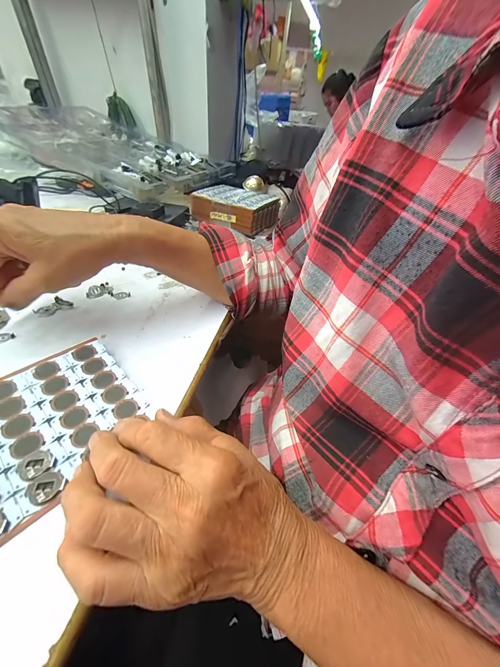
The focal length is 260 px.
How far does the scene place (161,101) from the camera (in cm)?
77.2

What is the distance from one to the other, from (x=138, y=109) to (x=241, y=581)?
1408 mm

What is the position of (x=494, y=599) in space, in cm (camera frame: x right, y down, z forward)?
(13.2, 14.4, 13.9)

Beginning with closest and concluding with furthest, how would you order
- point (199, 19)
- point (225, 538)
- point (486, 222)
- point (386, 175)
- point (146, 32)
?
1. point (486, 222)
2. point (225, 538)
3. point (386, 175)
4. point (146, 32)
5. point (199, 19)

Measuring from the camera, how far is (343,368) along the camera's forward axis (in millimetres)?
189

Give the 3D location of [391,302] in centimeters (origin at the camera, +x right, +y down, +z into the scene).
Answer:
(9.5, -2.1, 17.2)

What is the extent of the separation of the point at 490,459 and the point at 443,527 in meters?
0.071

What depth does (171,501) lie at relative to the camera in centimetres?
13.5

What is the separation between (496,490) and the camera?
121 mm

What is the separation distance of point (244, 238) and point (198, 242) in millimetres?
53

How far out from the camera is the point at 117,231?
21.9 cm

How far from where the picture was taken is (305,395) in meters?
0.222

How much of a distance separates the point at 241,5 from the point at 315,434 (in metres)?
1.113

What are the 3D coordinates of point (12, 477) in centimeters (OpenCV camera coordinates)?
(-15.0, 9.1, 16.2)

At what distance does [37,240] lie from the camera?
7.87 inches

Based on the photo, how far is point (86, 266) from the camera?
0.725ft

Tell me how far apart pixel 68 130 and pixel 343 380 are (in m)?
0.947

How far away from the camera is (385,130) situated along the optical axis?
0.530 feet

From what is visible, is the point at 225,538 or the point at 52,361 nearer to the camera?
the point at 225,538

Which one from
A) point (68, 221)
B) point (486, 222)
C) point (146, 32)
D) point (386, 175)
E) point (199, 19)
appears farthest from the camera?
point (199, 19)

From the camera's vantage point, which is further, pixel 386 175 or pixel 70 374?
pixel 70 374

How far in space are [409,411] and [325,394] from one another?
0.057 meters
